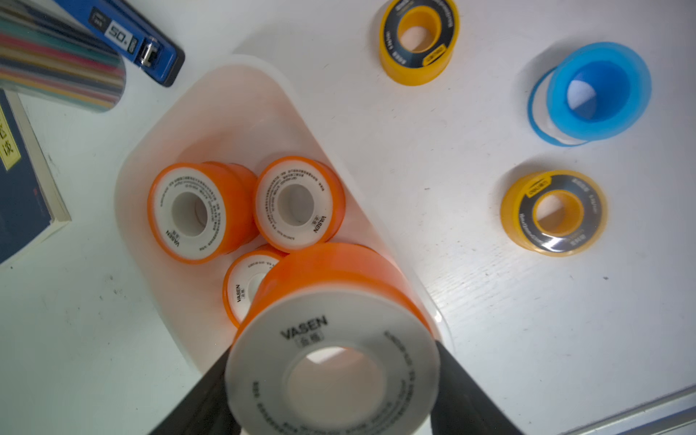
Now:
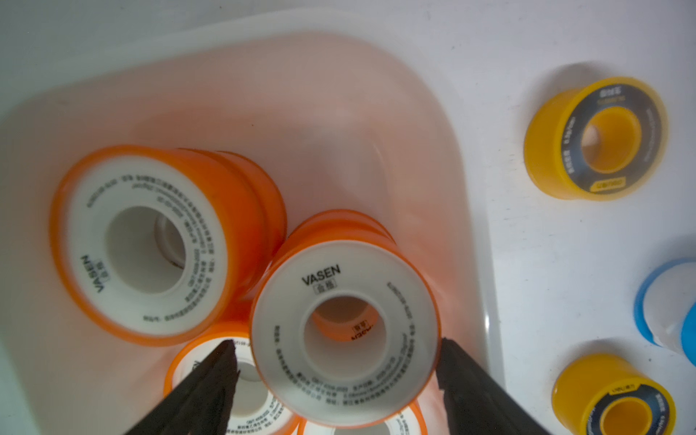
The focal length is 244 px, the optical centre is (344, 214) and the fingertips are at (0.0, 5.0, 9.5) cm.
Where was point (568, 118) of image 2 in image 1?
[383, 33]
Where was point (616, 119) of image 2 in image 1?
[418, 15]
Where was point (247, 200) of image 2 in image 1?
[227, 175]
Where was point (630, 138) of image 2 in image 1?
[433, 20]
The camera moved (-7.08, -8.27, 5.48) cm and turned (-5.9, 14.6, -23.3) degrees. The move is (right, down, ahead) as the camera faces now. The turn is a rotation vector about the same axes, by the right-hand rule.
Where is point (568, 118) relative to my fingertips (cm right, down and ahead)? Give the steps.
Match in image 1: (383, 33)
Lens distortion: small
With the camera's turn undone = (383, 33) rotated by (5.9, -14.6, 23.3) degrees = (399, 21)
Shift in x = 399 − 568 = -169 px
Pixels from centre = 399 − 344 = 55 px
Depth = (focal length × move right − pixels from centre × move ahead) ÷ shift = (244 × (-7.08) − 55 × 5.48) ÷ (-169) = (-1727.52 − 301.4) ÷ (-169) = -2028.92 ÷ (-169) = 12.0 cm
Right of the camera ≈ 11.0 cm
Down from the camera ≈ -4.4 cm
From the fingertips = (right, down, depth) − fingertips = (11.0, -4.4, 12.0) − (0.0, 5.0, 9.5) = (11.0, -9.4, 2.5) cm
If I closed now, would that point be between the fingertips? no
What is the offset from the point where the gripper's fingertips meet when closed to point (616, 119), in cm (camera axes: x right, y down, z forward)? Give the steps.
Match in image 1: (418, 15)
Lens distortion: small
With the camera's turn undone = (418, 15) rotated by (5.9, -14.6, 23.3) degrees = (435, 24)
Shift in x = 435 − 616 = -181 px
Pixels from centre = 435 − 344 = 91 px
Depth = (focal length × move right − pixels from centre × move ahead) ÷ shift = (244 × (-7.08) − 91 × 5.48) ÷ (-181) = (-1727.52 − 498.68) ÷ (-181) = -2226.2 ÷ (-181) = 12.3 cm
Right of the camera ≈ 13.8 cm
Down from the camera ≈ -4.5 cm
From the fingertips = (right, down, depth) − fingertips = (13.8, -4.5, 12.3) − (0.0, 5.0, 9.5) = (13.8, -9.5, 2.8) cm
If I closed now, would that point be between the fingertips? no
